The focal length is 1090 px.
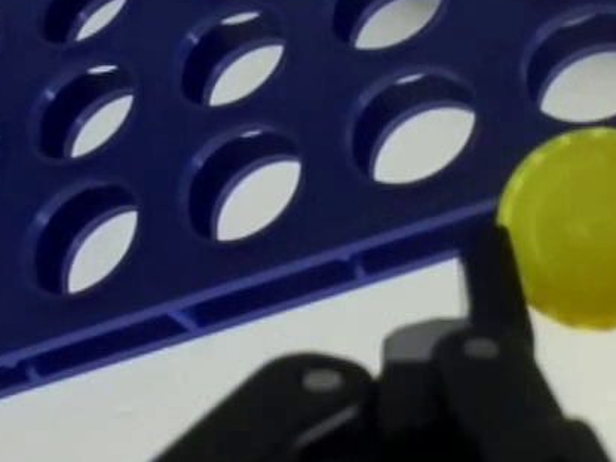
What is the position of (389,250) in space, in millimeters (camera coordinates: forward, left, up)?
(199, -15, -3)

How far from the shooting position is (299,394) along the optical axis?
4.61 inches

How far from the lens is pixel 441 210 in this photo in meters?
0.187

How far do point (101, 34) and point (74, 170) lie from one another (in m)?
0.034

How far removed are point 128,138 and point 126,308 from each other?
3.8 centimetres

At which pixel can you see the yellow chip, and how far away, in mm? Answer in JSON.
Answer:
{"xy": [598, 216], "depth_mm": 165}

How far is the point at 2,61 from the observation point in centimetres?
25.2

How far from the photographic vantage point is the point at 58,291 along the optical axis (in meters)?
0.223

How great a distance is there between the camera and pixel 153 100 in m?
0.228

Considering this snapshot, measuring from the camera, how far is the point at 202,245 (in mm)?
205

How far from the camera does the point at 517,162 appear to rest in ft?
0.604

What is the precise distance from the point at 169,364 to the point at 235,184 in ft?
0.517

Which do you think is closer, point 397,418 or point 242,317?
point 397,418

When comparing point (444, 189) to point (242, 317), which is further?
point (242, 317)

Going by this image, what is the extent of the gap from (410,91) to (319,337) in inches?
7.97

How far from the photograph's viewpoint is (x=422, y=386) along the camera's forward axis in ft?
0.418

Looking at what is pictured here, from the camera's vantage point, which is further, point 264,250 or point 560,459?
point 264,250

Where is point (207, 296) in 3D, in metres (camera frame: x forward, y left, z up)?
(0.202, 0.018, -0.012)
